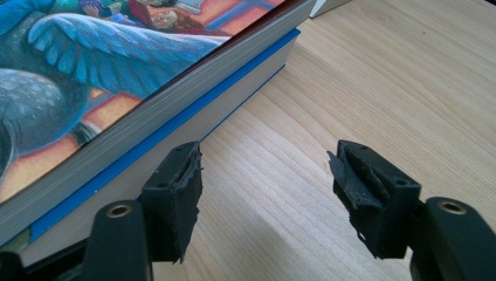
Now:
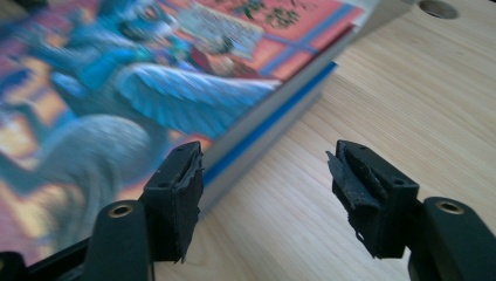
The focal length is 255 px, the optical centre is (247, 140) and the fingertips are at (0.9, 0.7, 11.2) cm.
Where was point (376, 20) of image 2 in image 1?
out of view
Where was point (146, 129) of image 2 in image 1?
[60, 86]
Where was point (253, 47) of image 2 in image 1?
[202, 0]
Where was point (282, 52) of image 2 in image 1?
[234, 6]
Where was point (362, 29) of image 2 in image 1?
[327, 2]
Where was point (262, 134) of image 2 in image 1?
[212, 102]
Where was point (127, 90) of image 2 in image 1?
[43, 42]
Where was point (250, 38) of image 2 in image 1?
out of view
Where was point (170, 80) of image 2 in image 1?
[98, 31]
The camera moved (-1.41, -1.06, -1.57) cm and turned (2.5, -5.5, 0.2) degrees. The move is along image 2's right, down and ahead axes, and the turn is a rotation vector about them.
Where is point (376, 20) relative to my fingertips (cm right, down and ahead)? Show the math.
Same point in image 1: out of view, so can't triangulate
Depth by eye ≈ 26.3 cm
Right of the camera ≈ 13.4 cm
Down from the camera ≈ -12.5 cm
Offset = (right, down, depth) - fingertips = (13.4, -12.5, 26.3) - (0.9, 0.7, 11.2) = (12.5, -13.2, 15.1) cm
Between the fingers? no
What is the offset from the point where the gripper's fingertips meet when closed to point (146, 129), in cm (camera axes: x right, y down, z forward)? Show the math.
Same point in image 1: (60, 86)
Lens distortion: small
Without the rotation = (60, 86) rotated by (-2.5, 5.5, -0.2) degrees = (96, 101)
Disparity in x = 96 - 146 = -50 px
Pixels from centre = 96 - 247 = -151 px
Depth = (focal length · move right - pixels from centre · move ahead) / disparity = (255 · (-1.41) - (-151) · (-1.57)) / (-50) = (-359.55 - 237.07) / (-50) = -596.62 / (-50) = 11.9 cm
Right of the camera = (x - centre x) · depth / focal length = (146 - 247) · 11.9 / 255 = -4.7 cm
Down from the camera = (y - centre y) · depth / focal length = (129 - 140) · 11.9 / 255 = -0.5 cm
Offset = (right, down, depth) - fingertips = (-4.7, -0.5, 11.9) - (0.9, 0.7, 11.2) = (-5.6, -1.2, 0.7) cm
Between the fingers? no
